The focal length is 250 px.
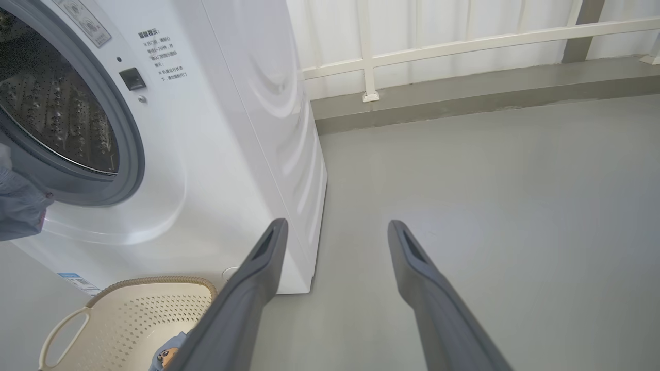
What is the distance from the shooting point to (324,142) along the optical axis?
105.0 centimetres

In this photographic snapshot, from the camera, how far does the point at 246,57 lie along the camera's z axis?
0.335 meters

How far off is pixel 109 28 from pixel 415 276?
13.72 inches

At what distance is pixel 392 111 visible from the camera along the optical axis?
1.020m

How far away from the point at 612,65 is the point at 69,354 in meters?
1.792

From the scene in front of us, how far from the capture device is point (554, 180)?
63.7 cm

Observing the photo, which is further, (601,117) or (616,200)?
(601,117)

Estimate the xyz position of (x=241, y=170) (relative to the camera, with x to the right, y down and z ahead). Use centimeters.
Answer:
(-11.2, -1.7, 32.3)

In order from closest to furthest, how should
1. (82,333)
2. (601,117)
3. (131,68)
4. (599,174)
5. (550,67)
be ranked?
(131,68) < (82,333) < (599,174) < (601,117) < (550,67)

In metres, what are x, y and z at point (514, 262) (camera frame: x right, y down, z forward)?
(0.365, 0.155, 0.494)

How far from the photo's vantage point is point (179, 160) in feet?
1.083

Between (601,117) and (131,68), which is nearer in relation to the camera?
(131,68)

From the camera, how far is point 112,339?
47.0 cm

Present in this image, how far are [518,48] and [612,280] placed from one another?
100.7 cm

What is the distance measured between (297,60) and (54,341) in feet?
2.307

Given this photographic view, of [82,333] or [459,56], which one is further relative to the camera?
[459,56]

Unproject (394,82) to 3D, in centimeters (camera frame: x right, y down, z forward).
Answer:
(29.9, -47.0, 117.9)

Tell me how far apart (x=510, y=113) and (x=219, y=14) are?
1.036 meters

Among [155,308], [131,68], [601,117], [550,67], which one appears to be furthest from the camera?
[550,67]

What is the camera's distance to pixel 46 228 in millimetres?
440

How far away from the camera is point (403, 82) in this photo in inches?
46.34

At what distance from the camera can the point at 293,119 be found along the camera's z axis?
1.705ft

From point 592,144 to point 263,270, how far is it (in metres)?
1.013
